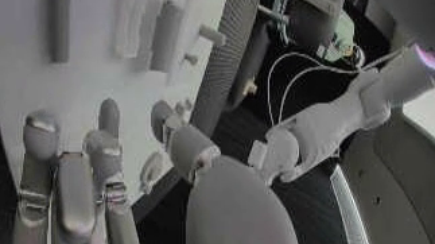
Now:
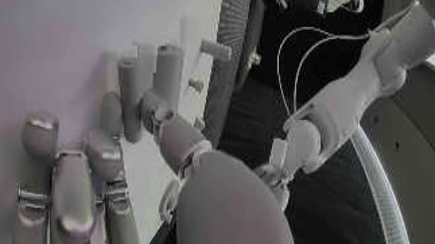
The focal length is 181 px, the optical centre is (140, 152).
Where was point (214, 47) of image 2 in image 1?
[213, 34]
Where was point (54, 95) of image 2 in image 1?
out of view
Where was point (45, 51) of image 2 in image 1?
out of view
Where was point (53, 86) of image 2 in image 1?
out of view
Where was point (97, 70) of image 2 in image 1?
out of view
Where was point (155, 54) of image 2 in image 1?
[162, 4]
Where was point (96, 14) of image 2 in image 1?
out of view
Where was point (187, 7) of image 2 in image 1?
out of view
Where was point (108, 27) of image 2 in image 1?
out of view
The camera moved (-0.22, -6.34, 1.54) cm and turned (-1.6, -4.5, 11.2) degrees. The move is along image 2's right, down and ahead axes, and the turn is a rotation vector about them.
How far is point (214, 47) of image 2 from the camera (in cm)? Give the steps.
Same point in image 1: (213, 34)
Lens distortion: too large to triangulate
Depth ≈ 21.6 cm
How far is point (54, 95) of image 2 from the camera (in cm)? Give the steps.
Same point in image 1: out of view, so can't triangulate
Depth ≈ 9.7 cm
